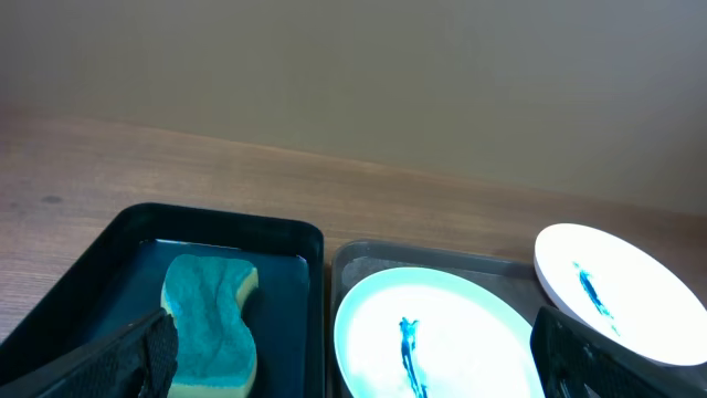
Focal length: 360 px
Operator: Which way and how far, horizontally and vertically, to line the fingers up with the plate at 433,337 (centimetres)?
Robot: 7.1cm right and 17.6cm down
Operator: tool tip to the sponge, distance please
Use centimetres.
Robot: 21.8cm
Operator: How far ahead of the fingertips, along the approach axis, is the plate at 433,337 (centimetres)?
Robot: 16.0cm
